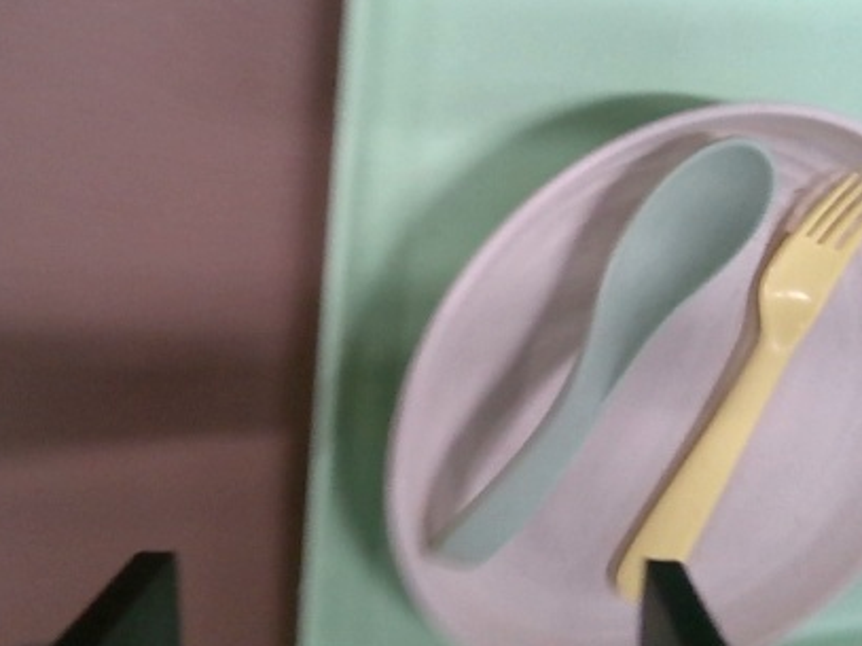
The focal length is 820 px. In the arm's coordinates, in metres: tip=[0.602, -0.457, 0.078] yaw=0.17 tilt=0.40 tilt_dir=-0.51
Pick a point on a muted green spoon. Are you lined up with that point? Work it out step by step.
Muted green spoon: at (706, 206)
Going straight down, the gripper lands at: (342, 439)
Offset right in the image ≈ 0.098 m
Offset up in the image ≈ 0.062 m
Image right, in the arm's axes = (cos(yaw), sin(yaw)) = (cos(0.17), sin(0.17)) = (0.986, 0.169)
Image up, in the arm's axes = (-sin(yaw), cos(yaw)) = (-0.169, 0.986)
Move = offset right × image right + offset up × image up = 0.098 × (0.986, 0.169) + 0.062 × (-0.169, 0.986) = (0.086, 0.078) m
Target = tip + move = (0.602, -0.457) + (0.086, 0.078) = (0.688, -0.379) m
Length of the move = √(0.086² + 0.078²) = 0.116 m
Lined up (within 0.02 m)? 0.116 ≥ 0.02, so no
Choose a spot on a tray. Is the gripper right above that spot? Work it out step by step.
Tray: at (536, 9)
Going straight down, the gripper lands at: (342, 439)
Offset right in the image ≈ 0.058 m
Offset up in the image ≈ 0.113 m
Image right, in the arm's axes = (cos(yaw), sin(yaw)) = (cos(0.17), sin(0.17)) = (0.986, 0.169)
Image up, in the arm's axes = (-sin(yaw), cos(yaw)) = (-0.169, 0.986)
Move = offset right × image right + offset up × image up = 0.058 × (0.986, 0.169) + 0.113 × (-0.169, 0.986) = (0.038, 0.121) m
Target = tip + move = (0.602, -0.457) + (0.038, 0.121) = (0.640, -0.336) m
Length of the move = √(0.038² + 0.121²) = 0.127 m
Lined up (within 0.02 m)? 0.127 ≥ 0.02, so no
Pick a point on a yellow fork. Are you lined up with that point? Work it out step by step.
Yellow fork: at (805, 267)
Going straight down, the gripper lands at: (342, 439)
Offset right in the image ≈ 0.145 m
Offset up in the image ≈ 0.036 m
Image right, in the arm's axes = (cos(yaw), sin(yaw)) = (cos(0.17), sin(0.17)) = (0.986, 0.169)
Image up, in the arm's axes = (-sin(yaw), cos(yaw)) = (-0.169, 0.986)
Move = offset right × image right + offset up × image up = 0.145 × (0.986, 0.169) + 0.036 × (-0.169, 0.986) = (0.137, 0.060) m
Target = tip + move = (0.602, -0.457) + (0.137, 0.060) = (0.739, -0.397) m
Length of the move = √(0.137² + 0.060²) = 0.150 m
Lined up (within 0.02 m)? 0.150 ≥ 0.02, so no
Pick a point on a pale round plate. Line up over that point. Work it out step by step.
Pale round plate: at (833, 469)
Going straight down, the gripper lands at: (342, 439)
Offset right in the image ≈ 0.170 m
Offset up in the image ≈ -0.042 m
Image right, in the arm's axes = (cos(yaw), sin(yaw)) = (cos(0.17), sin(0.17)) = (0.986, 0.169)
Image up, in the arm's axes = (-sin(yaw), cos(yaw)) = (-0.169, 0.986)
Move = offset right × image right + offset up × image up = 0.170 × (0.986, 0.169) + (-0.042) × (-0.169, 0.986) = (0.175, -0.013) m
Target = tip + move = (0.602, -0.457) + (0.175, -0.013) = (0.777, -0.470) m
Length of the move = √(0.175² + (-0.013)²) = 0.175 m
Lined up to begin with (within 0.02 m)? 0.175 ≥ 0.02, so no
